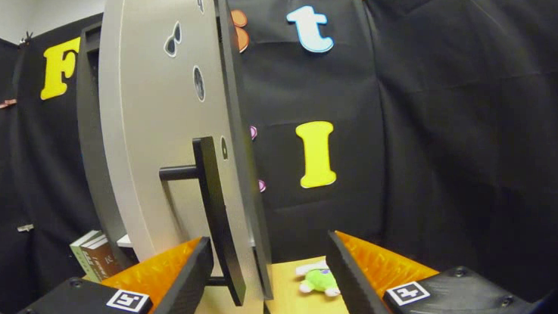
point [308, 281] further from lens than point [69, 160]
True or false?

False.

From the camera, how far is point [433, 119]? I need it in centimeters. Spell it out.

Seventy-seven centimetres.

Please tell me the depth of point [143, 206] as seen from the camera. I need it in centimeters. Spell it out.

Eleven centimetres.

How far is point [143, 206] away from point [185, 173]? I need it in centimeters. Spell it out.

Three centimetres.

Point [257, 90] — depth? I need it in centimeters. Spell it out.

Ninety-one centimetres.

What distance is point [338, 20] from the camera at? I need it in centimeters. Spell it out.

Ninety-three centimetres.

